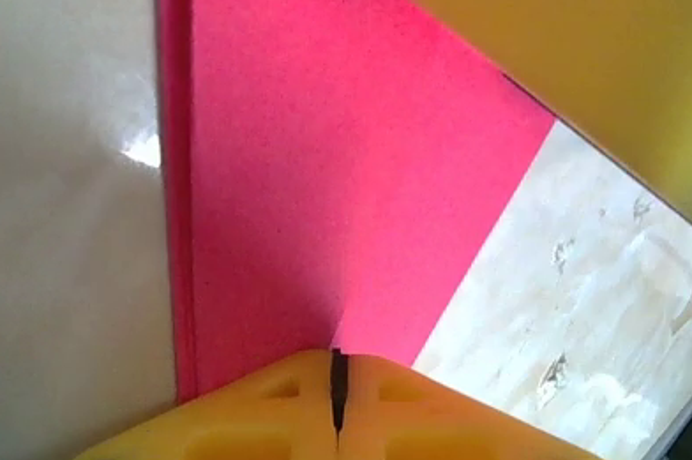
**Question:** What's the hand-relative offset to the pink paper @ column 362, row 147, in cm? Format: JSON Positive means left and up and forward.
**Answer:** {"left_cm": 0, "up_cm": 3, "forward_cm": 0}

